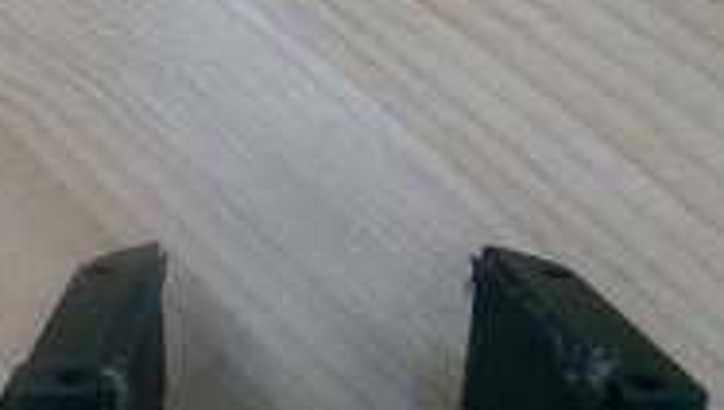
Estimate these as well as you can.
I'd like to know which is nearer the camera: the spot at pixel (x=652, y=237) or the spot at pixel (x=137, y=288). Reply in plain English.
Measured from the camera, the closer of the spot at pixel (x=652, y=237) and the spot at pixel (x=137, y=288) is the spot at pixel (x=137, y=288).
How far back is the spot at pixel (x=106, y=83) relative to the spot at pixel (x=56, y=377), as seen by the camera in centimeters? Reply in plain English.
The spot at pixel (x=106, y=83) sits deeper in the scene than the spot at pixel (x=56, y=377), by 6.3 cm.
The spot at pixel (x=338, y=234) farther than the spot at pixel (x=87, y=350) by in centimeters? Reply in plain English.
The extra depth of the spot at pixel (x=338, y=234) over the spot at pixel (x=87, y=350) is 5.1 cm.
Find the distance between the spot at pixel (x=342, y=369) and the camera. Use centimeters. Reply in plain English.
From the look of it, the spot at pixel (x=342, y=369) is 11.2 cm from the camera.
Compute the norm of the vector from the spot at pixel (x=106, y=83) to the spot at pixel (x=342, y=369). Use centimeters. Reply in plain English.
The distance from the spot at pixel (x=106, y=83) to the spot at pixel (x=342, y=369) is 5.8 cm.
